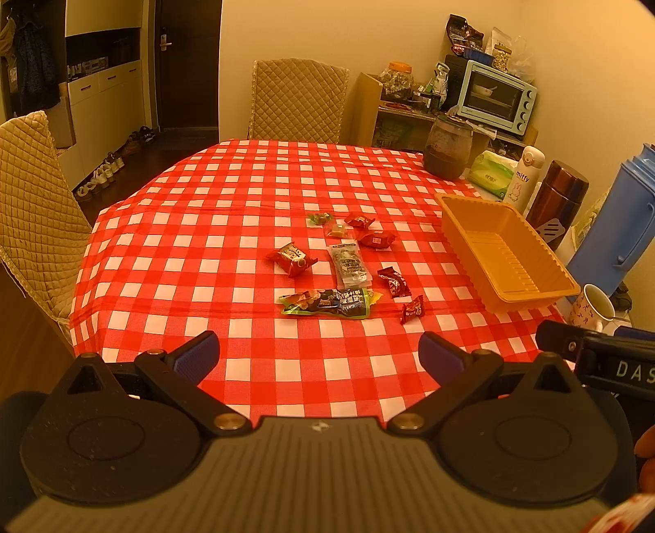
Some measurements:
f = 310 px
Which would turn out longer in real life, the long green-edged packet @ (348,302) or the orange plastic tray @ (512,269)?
the orange plastic tray

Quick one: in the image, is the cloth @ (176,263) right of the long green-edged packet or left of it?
left

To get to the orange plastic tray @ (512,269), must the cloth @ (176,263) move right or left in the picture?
right

